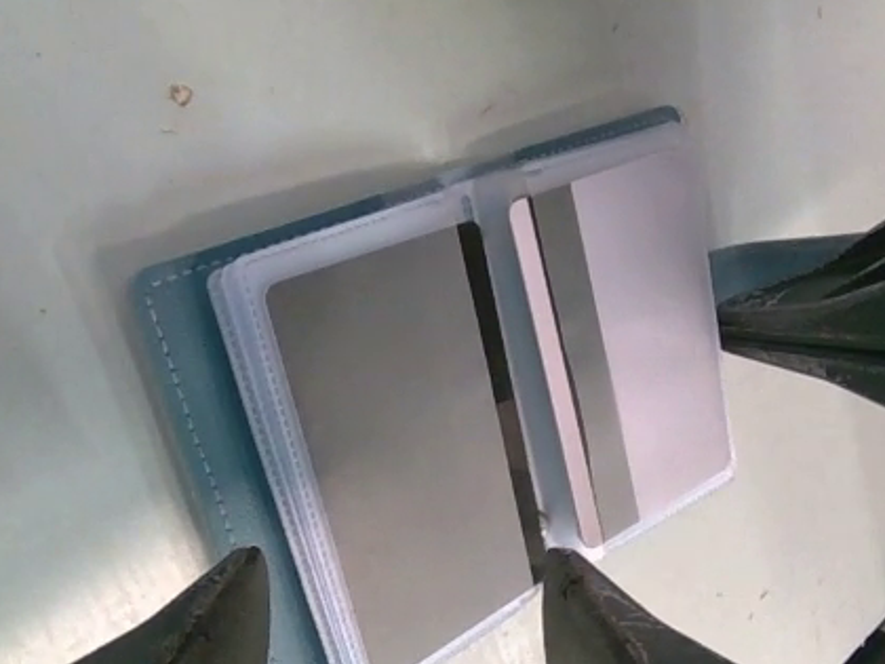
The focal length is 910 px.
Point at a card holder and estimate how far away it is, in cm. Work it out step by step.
Position in the image: (466, 363)
Edges: (400, 193), (530, 597)
Size in the image = sqrt((530 - 400)^2 + (597 - 193)^2) = 424 px
True size ≈ 9.8 cm
Distance from the camera = focal length * true size / size in the image = 910 * 9.8 / 424 = 21.0 cm
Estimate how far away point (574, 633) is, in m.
0.12
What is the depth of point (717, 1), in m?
0.25
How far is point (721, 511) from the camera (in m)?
0.28
